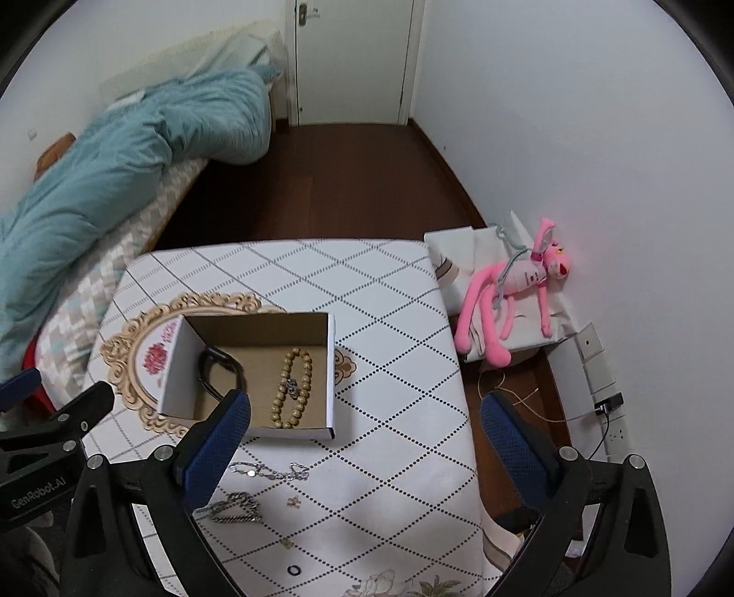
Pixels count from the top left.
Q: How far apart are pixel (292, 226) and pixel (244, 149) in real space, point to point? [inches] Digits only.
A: 15.3
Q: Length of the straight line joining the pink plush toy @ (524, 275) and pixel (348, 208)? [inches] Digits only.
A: 32.1
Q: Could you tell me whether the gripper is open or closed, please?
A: It is open.
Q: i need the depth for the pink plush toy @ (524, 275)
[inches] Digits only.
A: 26.5
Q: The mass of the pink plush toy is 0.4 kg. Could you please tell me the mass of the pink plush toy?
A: 0.4 kg
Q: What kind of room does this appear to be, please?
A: A bedroom.
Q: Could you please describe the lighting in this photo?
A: The room is lit by soft, somewhat dim indoor light.
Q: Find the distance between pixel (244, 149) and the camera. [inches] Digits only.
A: 35.1
